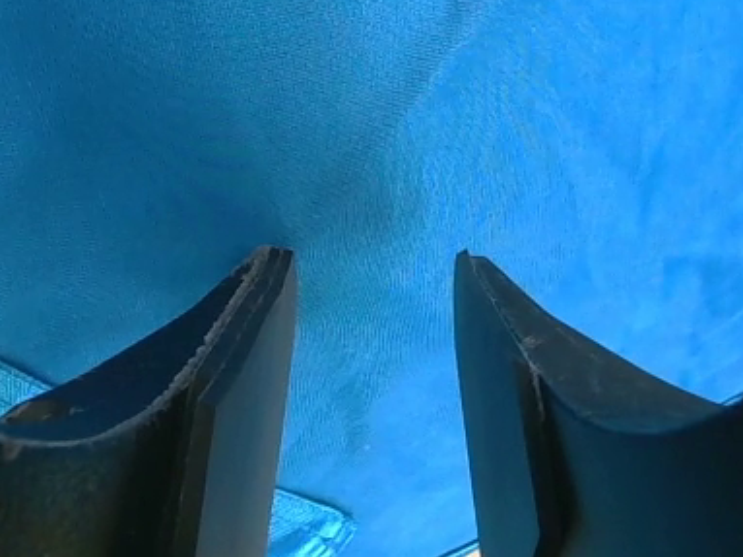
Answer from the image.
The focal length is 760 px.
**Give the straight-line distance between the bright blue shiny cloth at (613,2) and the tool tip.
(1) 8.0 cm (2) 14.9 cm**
1

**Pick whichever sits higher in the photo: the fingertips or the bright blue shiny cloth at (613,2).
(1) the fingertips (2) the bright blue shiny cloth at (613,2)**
2

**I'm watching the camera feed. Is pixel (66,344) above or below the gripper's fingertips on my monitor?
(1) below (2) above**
1

